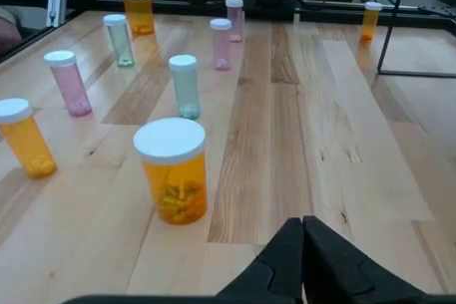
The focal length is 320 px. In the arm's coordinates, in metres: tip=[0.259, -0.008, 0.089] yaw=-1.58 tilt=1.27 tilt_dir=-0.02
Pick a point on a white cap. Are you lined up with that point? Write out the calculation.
White cap: at (171, 139)
Where the gripper would land if it went straight down: below the image
Gap right in the image ≈ -0.074 m
Gap up in the image ≈ 0.102 m
Image right, in the arm's axes = (cos(yaw), sin(yaw)) = (cos(-1.58), sin(-1.58)) = (-0.009, -1.000)
Image up, in the arm's axes = (-sin(yaw), cos(yaw)) = (1.000, -0.009)
Move = gap right · image right + gap up · image up = -0.074 · (-0.009, -1.000) + 0.102 · (1.000, -0.009) = (0.103, 0.073) m
Goal = tip + move = (0.259, -0.008) + (0.103, 0.073) = (0.362, 0.065) m
Distance to move = √(0.103² + 0.073²) = 0.126 m
Lined up (within 0.02 m)? 0.126 ≥ 0.02, so no
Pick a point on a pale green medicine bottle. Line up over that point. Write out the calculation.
Pale green medicine bottle: at (115, 24)
Where the gripper would land if it went straight down: below the image
Gap right in the image ≈ -0.209 m
Gap up in the image ≈ 0.358 m
Image right, in the arm's axes = (cos(yaw), sin(yaw)) = (cos(-1.58), sin(-1.58)) = (-0.009, -1.000)
Image up, in the arm's axes = (-sin(yaw), cos(yaw)) = (1.000, -0.009)
Move = gap right · image right + gap up · image up = -0.209 · (-0.009, -1.000) + 0.358 · (1.000, -0.009) = (0.360, 0.206) m
Goal = tip + move = (0.259, -0.008) + (0.360, 0.206) = (0.619, 0.198) m
Distance to move = √(0.360² + 0.206²) = 0.415 m
Lined up before moving (within 0.02 m)? 0.415 ≥ 0.02, so no
